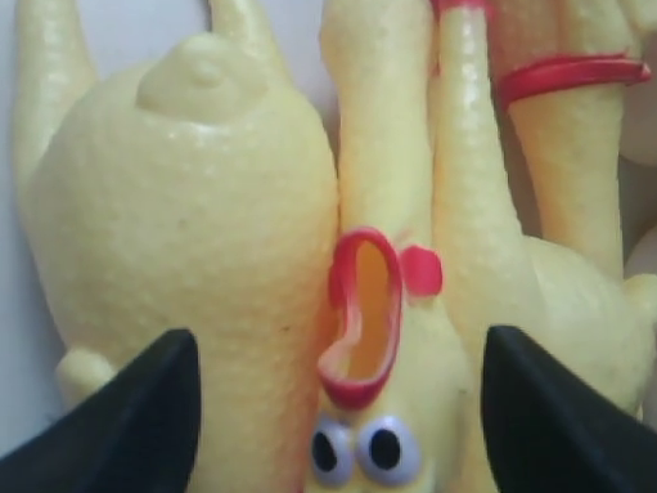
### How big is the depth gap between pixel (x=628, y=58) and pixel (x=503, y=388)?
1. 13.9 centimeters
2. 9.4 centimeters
2

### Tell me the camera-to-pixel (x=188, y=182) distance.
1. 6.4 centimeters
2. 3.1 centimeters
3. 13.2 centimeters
3

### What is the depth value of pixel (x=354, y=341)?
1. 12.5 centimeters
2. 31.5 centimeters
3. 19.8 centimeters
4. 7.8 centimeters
1

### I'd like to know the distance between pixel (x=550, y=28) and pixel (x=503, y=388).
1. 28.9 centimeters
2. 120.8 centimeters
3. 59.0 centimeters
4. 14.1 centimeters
4

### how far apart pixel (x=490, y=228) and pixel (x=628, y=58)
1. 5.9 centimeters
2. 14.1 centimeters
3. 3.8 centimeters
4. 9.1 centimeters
4

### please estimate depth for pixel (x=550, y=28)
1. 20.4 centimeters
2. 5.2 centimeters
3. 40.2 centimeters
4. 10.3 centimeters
1

